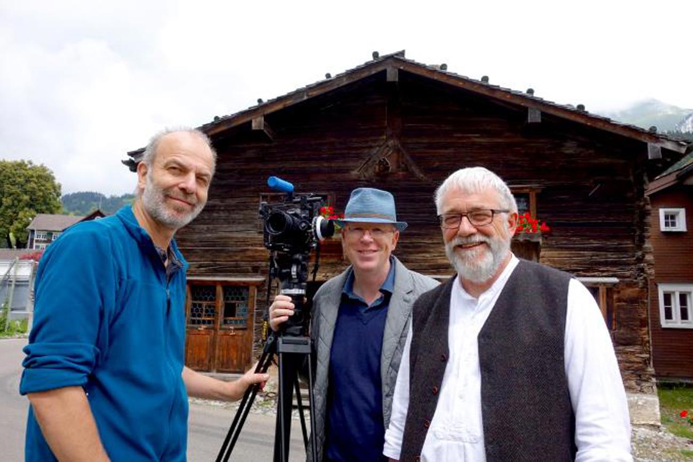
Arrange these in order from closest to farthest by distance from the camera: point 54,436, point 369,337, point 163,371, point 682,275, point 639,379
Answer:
point 54,436 < point 163,371 < point 369,337 < point 639,379 < point 682,275

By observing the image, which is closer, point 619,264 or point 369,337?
point 369,337

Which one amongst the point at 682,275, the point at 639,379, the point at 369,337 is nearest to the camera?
the point at 369,337

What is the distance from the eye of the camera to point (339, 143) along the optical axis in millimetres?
9031

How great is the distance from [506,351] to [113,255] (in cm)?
139

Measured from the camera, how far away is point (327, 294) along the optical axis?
2.42 m

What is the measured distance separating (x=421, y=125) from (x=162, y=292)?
7.92m

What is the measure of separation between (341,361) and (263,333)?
1.36ft

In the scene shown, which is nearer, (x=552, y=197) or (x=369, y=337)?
(x=369, y=337)

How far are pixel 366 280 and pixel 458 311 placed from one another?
0.63 m

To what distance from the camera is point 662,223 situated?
15141mm

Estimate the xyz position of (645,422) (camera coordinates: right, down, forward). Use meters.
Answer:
(5.04, 3.22, 7.25)

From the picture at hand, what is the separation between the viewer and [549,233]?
812 centimetres

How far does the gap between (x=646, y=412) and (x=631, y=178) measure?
412 centimetres

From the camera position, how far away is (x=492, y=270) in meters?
1.73

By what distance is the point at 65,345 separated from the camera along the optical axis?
1243 millimetres

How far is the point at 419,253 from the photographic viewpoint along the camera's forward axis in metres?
8.47

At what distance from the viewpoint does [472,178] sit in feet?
5.85

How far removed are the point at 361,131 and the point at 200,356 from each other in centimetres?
570

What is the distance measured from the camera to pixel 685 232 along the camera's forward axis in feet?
49.1

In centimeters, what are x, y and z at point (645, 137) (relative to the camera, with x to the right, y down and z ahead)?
(509, -160, 734)

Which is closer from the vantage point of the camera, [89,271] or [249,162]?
[89,271]

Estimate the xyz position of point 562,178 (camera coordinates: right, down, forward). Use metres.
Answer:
(4.11, -1.00, 8.19)
